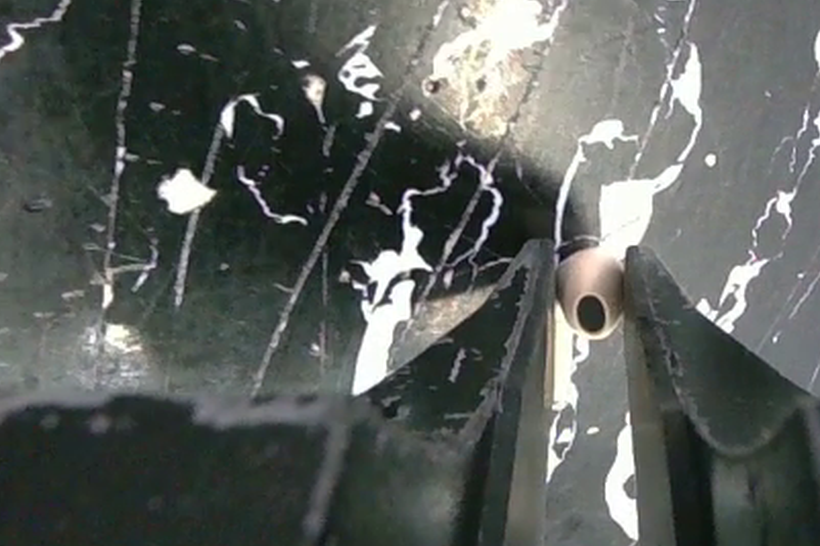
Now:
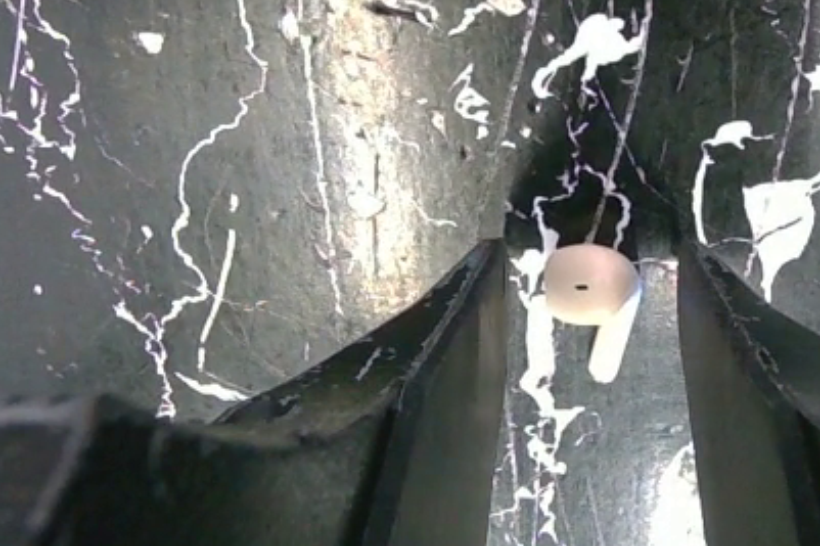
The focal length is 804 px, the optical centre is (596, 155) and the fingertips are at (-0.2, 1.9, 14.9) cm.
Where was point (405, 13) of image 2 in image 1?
out of view
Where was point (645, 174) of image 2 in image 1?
[522, 169]
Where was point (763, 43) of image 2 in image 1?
[647, 49]
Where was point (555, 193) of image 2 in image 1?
[429, 186]
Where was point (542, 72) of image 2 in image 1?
[447, 48]
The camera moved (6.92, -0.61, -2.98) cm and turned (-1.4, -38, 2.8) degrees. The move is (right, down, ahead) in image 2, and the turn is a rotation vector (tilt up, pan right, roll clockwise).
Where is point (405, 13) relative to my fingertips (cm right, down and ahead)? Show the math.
Match in image 1: out of view, so can't triangulate
Estimated depth ~ 14.3 cm
Right of the camera = (x - centre x) * depth / focal length = (405 - 596) * 14.3 / 804 = -3.4 cm
Down from the camera = (y - centre y) * depth / focal length = (13 - 155) * 14.3 / 804 = -2.5 cm
Offset = (right, down, depth) - fingertips = (-3.4, -2.5, 14.3) - (-0.2, 1.9, 14.9) = (-3.2, -4.4, -0.6) cm
Would the fingertips close on that exact spot? no
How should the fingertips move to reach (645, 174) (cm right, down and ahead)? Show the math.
Match in image 1: (522, 169)
Lens distortion: small
Corrected for the turn = (522, 169) rotated by (1.4, 38, -2.8) degrees = (1113, 138)
Shift in x = 1113 - 645 = 468 px
Pixels from centre = 1113 - 596 = 517 px
Depth = (focal length * move right - pixels from centre * move ahead) / shift = (804 * 6.92 - 517 * (-2.98)) / 468 = (5563.68 - (-1540.66)) / 468 = 7104.34 / 468 = 15.2 cm
Right of the camera = (x - centre x) * depth / focal length = (645 - 596) * 15.2 / 804 = 0.9 cm
Down from the camera = (y - centre y) * depth / focal length = (174 - 155) * 15.2 / 804 = 0.4 cm
Offset = (right, down, depth) - fingertips = (0.9, 0.4, 15.2) - (-0.2, 1.9, 14.9) = (1.1, -1.5, 0.3) cm
Would the fingertips close on that exact spot? maybe
